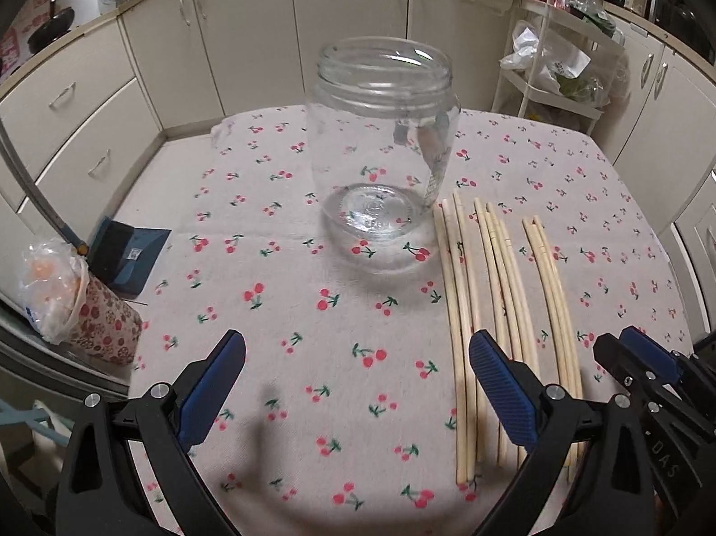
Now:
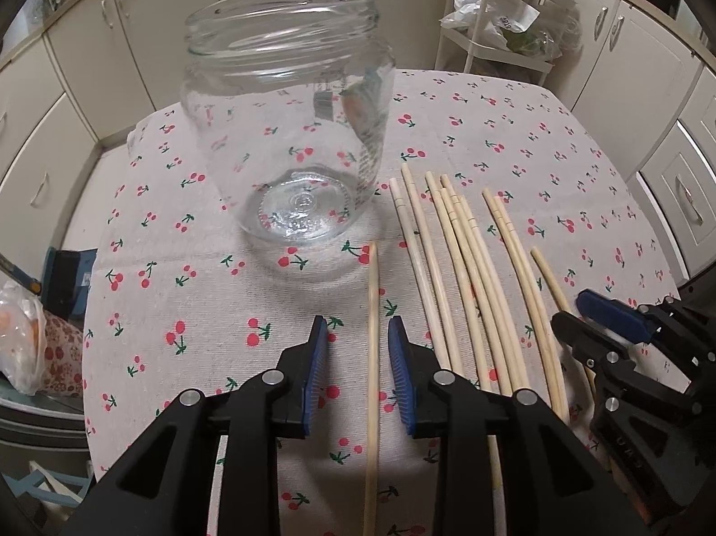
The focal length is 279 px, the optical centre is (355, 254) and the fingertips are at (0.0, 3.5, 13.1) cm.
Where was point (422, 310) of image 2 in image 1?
[458, 302]
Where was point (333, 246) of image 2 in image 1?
[396, 245]
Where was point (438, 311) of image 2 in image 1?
[471, 305]
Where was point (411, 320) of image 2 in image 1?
[449, 308]
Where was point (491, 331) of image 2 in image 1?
[513, 329]
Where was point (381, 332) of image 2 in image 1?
[426, 313]
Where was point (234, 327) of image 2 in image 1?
[308, 294]
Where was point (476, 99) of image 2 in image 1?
[523, 141]
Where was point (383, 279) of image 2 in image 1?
[433, 275]
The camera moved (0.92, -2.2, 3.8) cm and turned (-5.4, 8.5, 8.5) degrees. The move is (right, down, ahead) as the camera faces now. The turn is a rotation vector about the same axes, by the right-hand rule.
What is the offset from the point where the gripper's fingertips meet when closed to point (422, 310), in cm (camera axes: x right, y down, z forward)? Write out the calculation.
Same point in image 1: (458, 302)
Lens distortion: small
Without the rotation = (458, 302) rotated by (5.4, -8.5, -8.5) degrees = (416, 262)
Shift in y = 262 - 310 = -48 px
Pixels from centre = 262 - 254 = 8 px
Depth = (focal length × move down - pixels from centre × move ahead) / shift = (279 × (-2.2) - 8 × 3.8) / (-48) = (-613.8 - 30.4) / (-48) = -644.2 / (-48) = 13.4 cm
Right of the camera = (x - centre x) × depth / focal length = (422 - 355) × 13.4 / 279 = 3.2 cm
Down from the camera = (y - centre y) × depth / focal length = (310 - 254) × 13.4 / 279 = 2.7 cm
From the fingertips = (right, down, depth) - fingertips = (3.2, 2.7, 13.4) - (0.0, 3.5, 13.1) = (3.2, -0.8, 0.3) cm
Is that point where the fingertips would close? maybe
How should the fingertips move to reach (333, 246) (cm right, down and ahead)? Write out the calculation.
Same point in image 1: (396, 245)
Lens distortion: small
Without the rotation = (396, 245) rotated by (5.4, -8.5, -8.5) degrees = (351, 216)
Shift in y = 216 - 246 = -30 px
Pixels from centre = 216 - 254 = -38 px
Depth = (focal length × move down - pixels from centre × move ahead) / shift = (279 × (-2.2) - (-38) × 3.8) / (-30) = (-613.8 - (-144.4)) / (-30) = -469.4 / (-30) = 15.6 cm
Right of the camera = (x - centre x) × depth / focal length = (333 - 355) × 15.6 / 279 = -1.2 cm
Down from the camera = (y - centre y) × depth / focal length = (246 - 254) × 15.6 / 279 = -0.4 cm
From the fingertips = (right, down, depth) - fingertips = (-1.2, -0.4, 15.6) - (0.0, 3.5, 13.1) = (-1.2, -3.9, 2.5) cm
Is that point where the fingertips would close? no
